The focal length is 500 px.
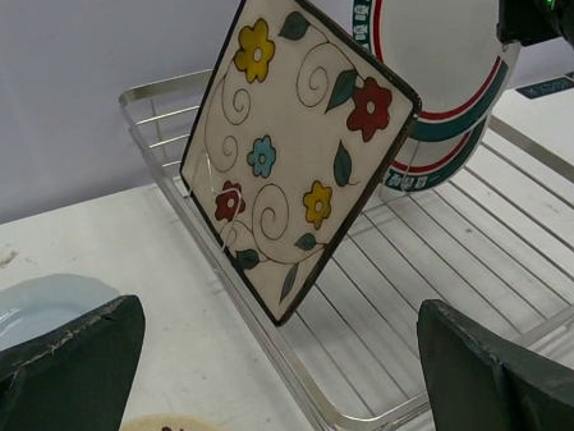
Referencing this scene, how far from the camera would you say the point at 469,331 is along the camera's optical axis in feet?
0.357

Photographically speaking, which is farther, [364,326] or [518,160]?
[518,160]

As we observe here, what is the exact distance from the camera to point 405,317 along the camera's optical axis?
1.451ft

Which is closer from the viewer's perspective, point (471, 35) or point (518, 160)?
point (471, 35)

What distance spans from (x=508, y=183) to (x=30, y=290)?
0.522 meters

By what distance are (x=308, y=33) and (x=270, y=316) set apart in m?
0.218

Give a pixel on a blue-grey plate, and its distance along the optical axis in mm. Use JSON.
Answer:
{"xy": [12, 319], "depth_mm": 419}

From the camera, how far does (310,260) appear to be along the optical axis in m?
0.372

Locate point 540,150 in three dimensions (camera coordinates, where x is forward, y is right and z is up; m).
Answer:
(0.487, 0.247, 0.063)

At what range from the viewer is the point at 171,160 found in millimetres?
577

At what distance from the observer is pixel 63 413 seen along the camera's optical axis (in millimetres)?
100

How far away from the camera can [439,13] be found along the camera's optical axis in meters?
0.443

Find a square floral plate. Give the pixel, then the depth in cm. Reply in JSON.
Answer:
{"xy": [299, 146], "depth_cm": 38.6}

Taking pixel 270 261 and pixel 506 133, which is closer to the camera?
pixel 270 261

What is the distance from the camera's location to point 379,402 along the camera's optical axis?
0.380 m

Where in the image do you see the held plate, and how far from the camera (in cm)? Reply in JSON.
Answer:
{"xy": [434, 24], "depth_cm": 45.0}

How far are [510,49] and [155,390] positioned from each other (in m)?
0.397

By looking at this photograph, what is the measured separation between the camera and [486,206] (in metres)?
0.560

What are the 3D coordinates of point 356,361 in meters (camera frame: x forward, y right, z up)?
(0.408, 0.057, -0.121)

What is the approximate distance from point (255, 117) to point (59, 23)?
0.635ft
